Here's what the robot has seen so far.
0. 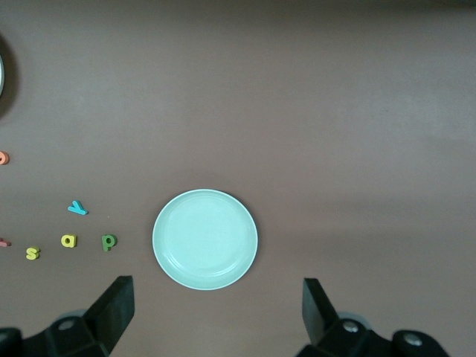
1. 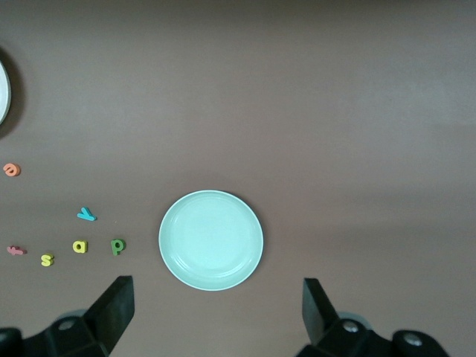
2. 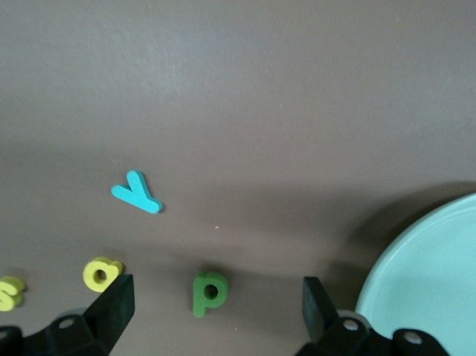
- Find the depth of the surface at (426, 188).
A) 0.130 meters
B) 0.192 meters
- B)
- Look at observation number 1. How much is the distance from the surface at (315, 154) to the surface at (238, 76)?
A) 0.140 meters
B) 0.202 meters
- B)
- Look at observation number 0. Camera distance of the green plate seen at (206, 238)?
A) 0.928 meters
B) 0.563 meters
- B)
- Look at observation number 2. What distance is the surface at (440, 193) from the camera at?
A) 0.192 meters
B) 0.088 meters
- A)
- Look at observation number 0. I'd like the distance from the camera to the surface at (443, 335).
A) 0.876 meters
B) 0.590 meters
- B)
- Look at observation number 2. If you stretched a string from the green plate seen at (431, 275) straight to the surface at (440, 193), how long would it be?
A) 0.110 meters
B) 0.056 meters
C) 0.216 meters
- B)
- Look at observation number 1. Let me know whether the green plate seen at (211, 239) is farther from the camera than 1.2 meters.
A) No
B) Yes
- A)
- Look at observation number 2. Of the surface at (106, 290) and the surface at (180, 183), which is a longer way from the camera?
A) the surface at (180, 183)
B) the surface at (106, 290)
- A)
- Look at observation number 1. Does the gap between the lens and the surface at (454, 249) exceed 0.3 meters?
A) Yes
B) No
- A)
